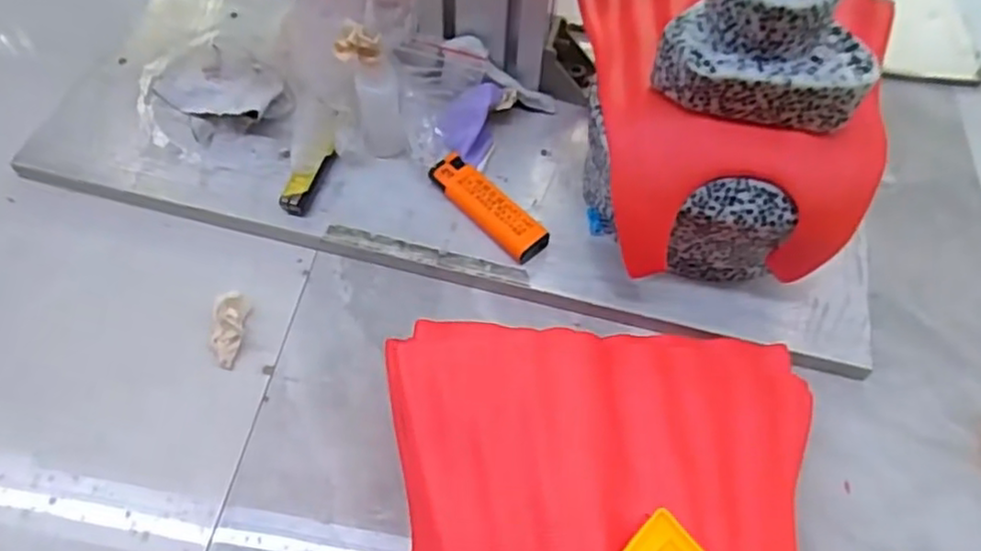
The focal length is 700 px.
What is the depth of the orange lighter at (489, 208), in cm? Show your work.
Edges: (439, 161), (539, 253)
Physical span ≈ 7.8 cm
Span in the image = √((539 − 439)² + (253 − 161)²) = 136 px
Depth = focal length × physical span / span in the image = 700 × 7.8 / 136 = 40.1 cm
